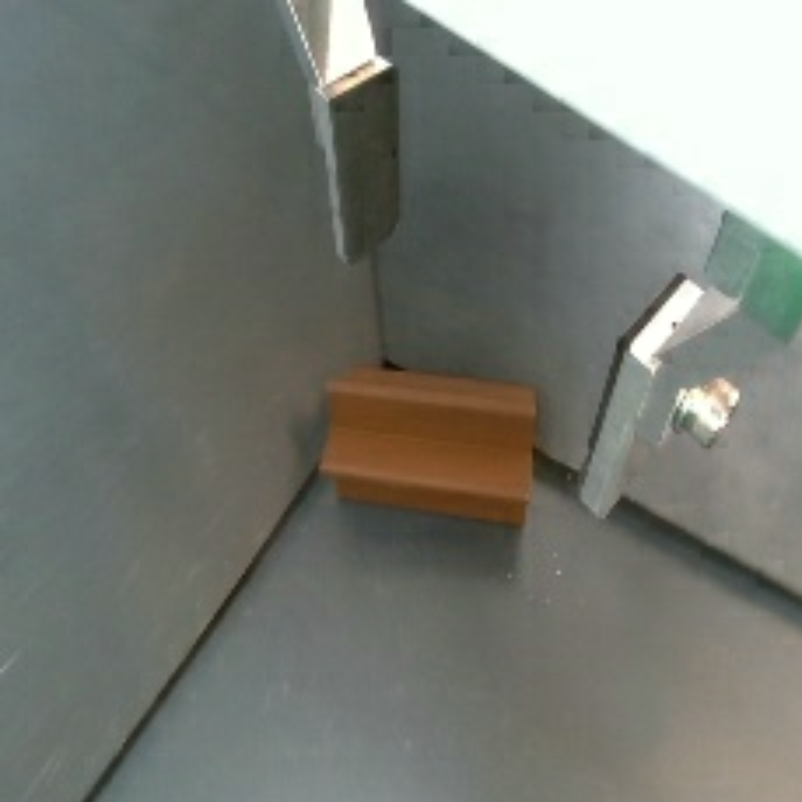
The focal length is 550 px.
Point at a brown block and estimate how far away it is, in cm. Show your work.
Position in the image: (457, 446)
Edges: (332, 431), (530, 456)
Apparent span = √((530 - 332)² + (456 - 431)²) = 200 px
Actual span ≈ 9.7 cm
Distance = focal length · actual span / apparent span = 550 · 9.7 / 200 = 26.7 cm
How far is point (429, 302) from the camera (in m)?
0.314
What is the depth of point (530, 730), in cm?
23.6
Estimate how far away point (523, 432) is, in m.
0.259
